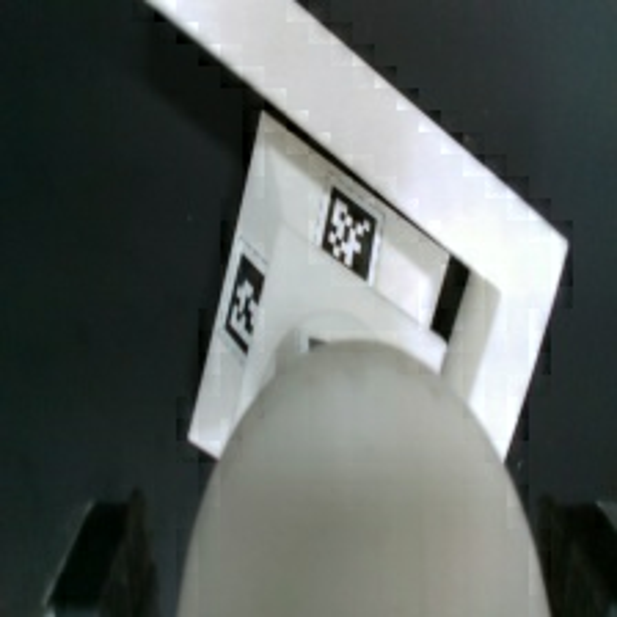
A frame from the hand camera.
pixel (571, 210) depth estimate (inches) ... 7.6
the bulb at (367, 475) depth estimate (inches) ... 2.7
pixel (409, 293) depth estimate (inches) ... 6.8
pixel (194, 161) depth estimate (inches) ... 7.2
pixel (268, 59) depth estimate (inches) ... 5.8
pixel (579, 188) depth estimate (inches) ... 7.6
